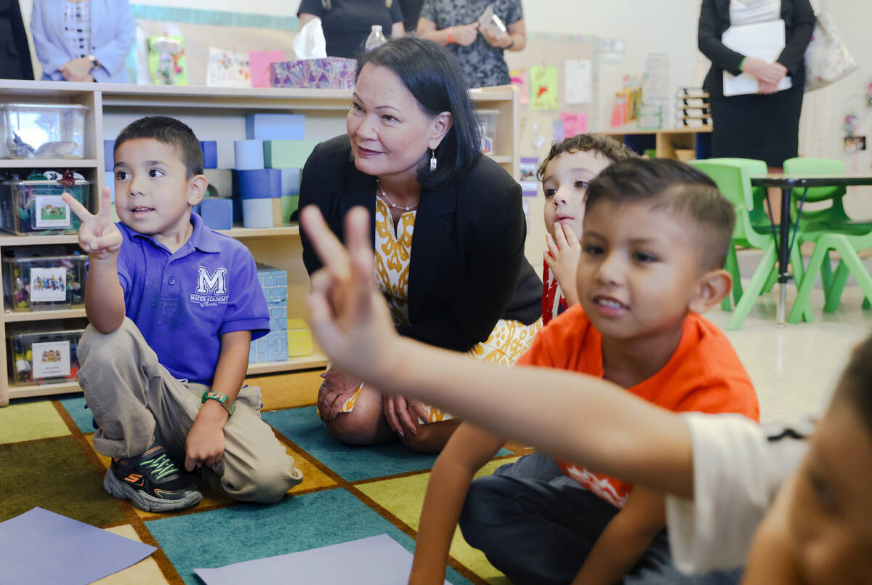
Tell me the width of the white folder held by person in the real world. 0.9 ft
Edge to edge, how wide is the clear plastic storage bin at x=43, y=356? 0.5 ft
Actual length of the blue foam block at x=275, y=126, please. 0.5 ft
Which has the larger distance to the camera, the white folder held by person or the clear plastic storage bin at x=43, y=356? the white folder held by person
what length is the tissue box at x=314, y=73 0.8 ft
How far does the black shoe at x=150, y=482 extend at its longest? 0.6 ft
